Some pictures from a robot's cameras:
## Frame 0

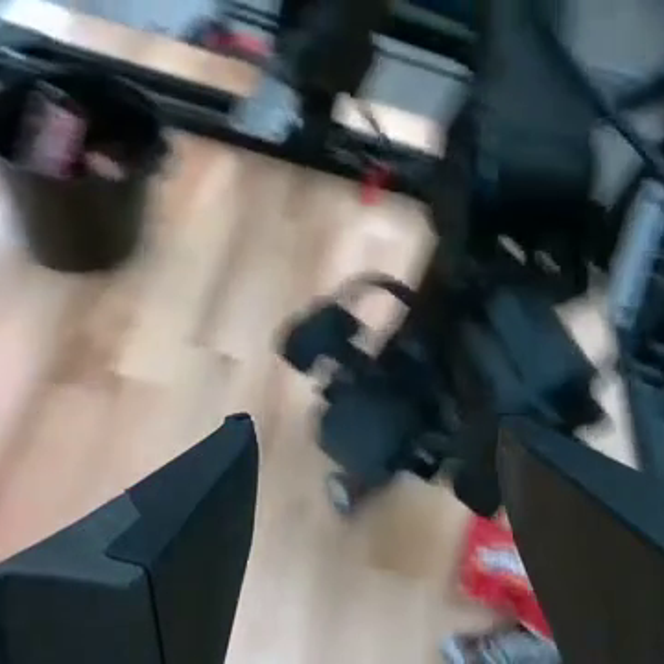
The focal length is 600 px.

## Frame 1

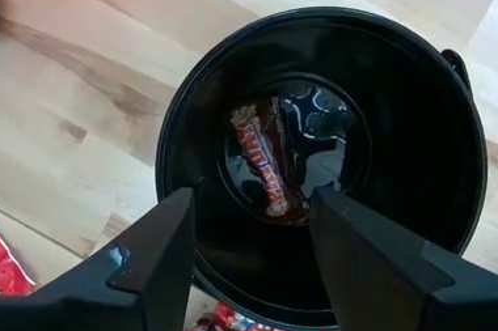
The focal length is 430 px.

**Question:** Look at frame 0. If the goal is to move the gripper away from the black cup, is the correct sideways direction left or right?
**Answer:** Right.

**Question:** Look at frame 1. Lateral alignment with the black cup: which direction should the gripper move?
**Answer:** Right.

